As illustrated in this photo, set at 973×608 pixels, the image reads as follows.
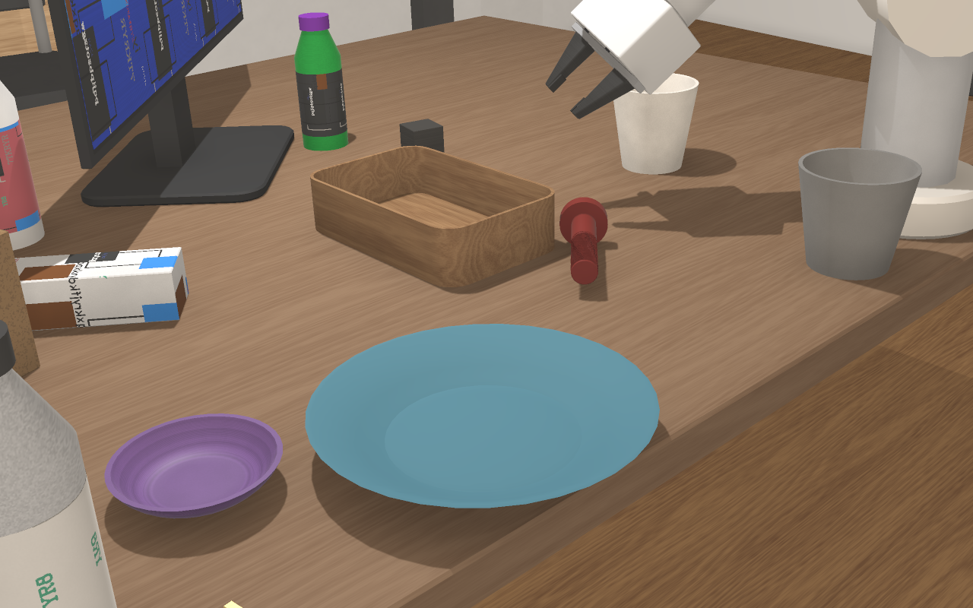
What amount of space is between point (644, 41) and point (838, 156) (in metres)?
0.17

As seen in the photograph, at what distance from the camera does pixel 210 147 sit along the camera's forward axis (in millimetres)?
1099

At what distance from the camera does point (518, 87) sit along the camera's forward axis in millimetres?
1319

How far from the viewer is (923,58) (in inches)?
32.02

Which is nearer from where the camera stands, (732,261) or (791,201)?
(732,261)

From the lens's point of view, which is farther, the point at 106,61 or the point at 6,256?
the point at 106,61

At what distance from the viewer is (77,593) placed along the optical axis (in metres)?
0.41

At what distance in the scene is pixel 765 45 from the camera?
14.133ft

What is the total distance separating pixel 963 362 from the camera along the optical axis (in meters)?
1.94

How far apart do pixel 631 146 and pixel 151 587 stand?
0.65 meters

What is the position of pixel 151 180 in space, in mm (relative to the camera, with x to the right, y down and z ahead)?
(-314, -116, 1008)

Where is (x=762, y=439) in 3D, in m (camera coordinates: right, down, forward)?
(0.444, 0.219, 1.734)

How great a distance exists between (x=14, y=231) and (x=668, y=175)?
0.57 m

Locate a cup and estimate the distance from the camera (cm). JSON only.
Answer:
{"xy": [656, 125], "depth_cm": 98.3}

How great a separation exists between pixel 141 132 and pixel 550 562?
77.3 cm

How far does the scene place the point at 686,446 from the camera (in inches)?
24.25

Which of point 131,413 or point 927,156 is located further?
point 927,156

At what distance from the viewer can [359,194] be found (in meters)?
0.94
